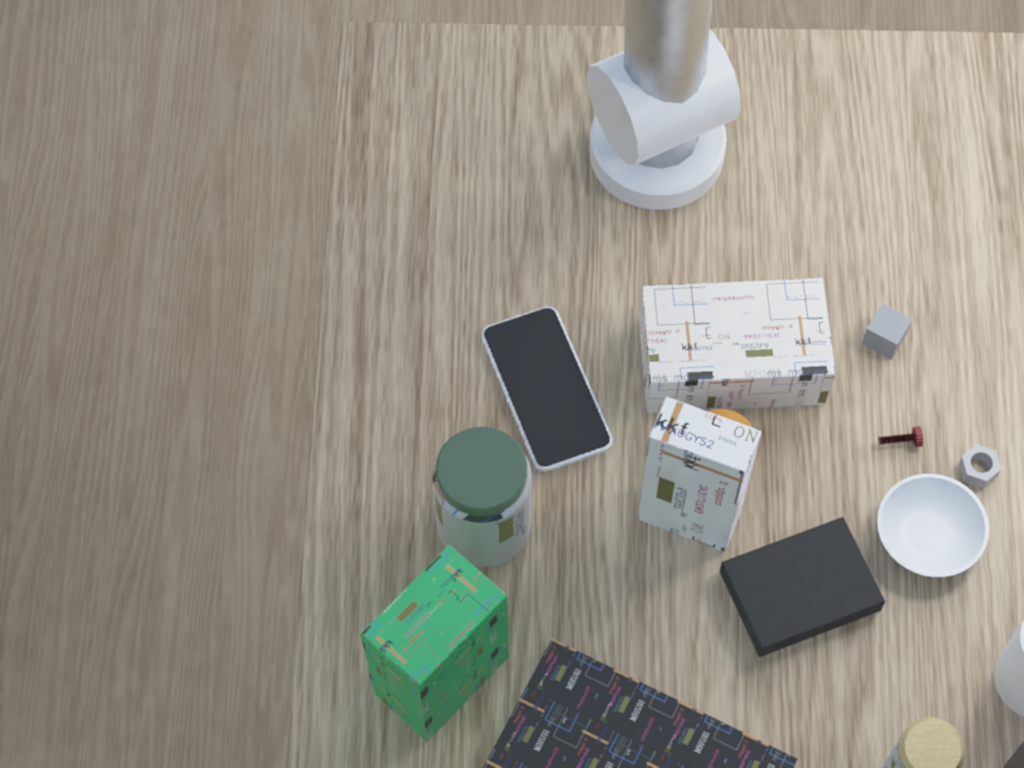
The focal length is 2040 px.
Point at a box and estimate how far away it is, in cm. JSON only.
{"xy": [801, 586], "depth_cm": 179.6}
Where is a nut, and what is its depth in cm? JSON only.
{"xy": [984, 457], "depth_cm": 186.9}
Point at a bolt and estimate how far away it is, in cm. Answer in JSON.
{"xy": [908, 437], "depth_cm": 187.3}
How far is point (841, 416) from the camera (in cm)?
189.7
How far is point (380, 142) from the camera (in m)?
2.032
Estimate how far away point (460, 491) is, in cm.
172.5
